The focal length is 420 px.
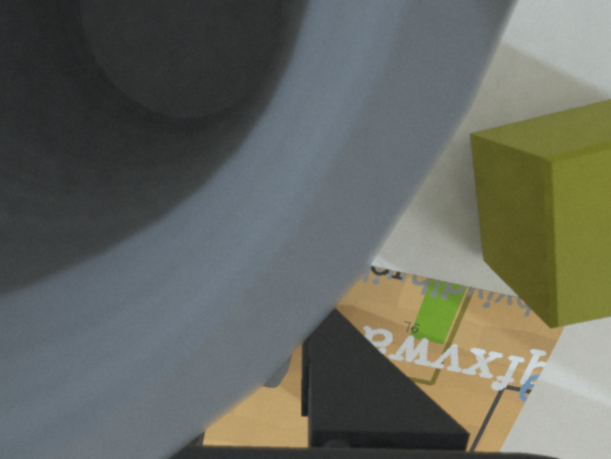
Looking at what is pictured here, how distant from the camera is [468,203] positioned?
117 millimetres

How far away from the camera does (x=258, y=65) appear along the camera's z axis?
0.101 m

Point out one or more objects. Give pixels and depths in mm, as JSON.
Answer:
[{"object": "block", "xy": [559, 210], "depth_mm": 79}]

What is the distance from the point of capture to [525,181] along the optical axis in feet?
0.278

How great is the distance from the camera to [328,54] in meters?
0.022

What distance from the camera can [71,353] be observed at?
1.02 inches

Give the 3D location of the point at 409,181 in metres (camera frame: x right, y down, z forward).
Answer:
(0.003, -0.002, 0.014)

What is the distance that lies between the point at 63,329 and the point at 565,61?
122 mm

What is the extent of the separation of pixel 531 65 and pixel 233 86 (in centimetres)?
7.4

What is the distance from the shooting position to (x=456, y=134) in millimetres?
111

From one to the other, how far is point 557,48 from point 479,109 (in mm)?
22

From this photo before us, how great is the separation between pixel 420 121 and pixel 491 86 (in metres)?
0.108

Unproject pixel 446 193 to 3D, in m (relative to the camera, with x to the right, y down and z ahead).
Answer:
(0.039, -0.010, 0.116)

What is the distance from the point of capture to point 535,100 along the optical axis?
0.108m

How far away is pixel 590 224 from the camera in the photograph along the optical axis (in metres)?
0.080
